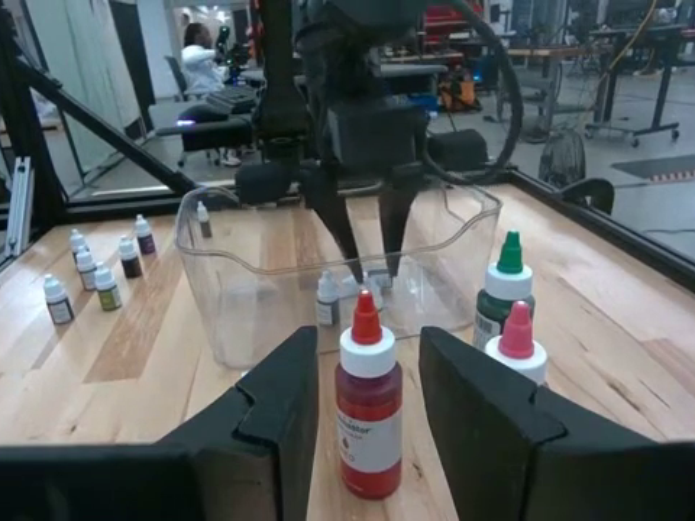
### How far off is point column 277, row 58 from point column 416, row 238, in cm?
About 31.2 cm.

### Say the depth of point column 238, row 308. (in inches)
About 12.9 in.

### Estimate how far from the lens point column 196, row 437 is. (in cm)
About 5.8 cm.

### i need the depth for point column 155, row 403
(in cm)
About 33.4 cm.

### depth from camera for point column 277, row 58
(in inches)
About 23.6 in.

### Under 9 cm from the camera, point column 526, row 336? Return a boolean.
False

